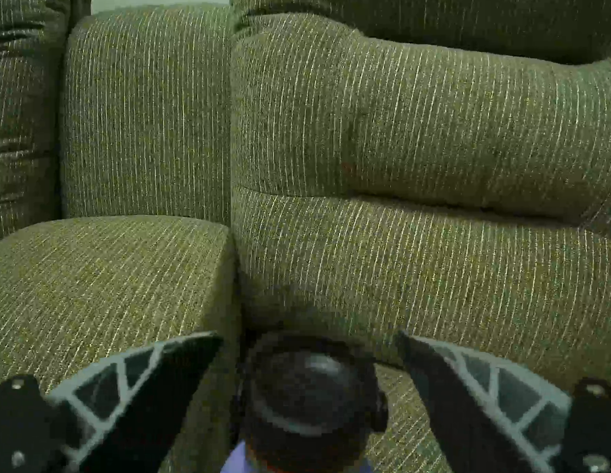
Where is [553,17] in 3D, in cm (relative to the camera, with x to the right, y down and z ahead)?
(28.2, -25.2, 31.7)

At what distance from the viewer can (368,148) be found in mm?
392

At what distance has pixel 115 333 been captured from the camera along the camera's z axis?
236 millimetres

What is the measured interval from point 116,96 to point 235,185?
0.24m

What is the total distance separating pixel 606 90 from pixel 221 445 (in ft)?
1.74

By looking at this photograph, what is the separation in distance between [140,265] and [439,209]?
0.35 metres

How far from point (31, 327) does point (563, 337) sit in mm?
513

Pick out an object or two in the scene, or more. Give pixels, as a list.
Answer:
- cap (308, 406)

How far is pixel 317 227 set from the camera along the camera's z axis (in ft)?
1.40

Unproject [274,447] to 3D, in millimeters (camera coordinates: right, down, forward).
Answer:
(-9, 57, 83)

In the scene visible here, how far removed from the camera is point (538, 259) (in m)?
0.34

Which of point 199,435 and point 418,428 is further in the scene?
point 418,428

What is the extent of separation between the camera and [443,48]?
14.45 inches

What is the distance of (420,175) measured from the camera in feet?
1.25

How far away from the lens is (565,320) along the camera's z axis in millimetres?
324

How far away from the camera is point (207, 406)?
10.32 inches

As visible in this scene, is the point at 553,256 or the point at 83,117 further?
the point at 83,117

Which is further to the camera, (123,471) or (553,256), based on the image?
(553,256)
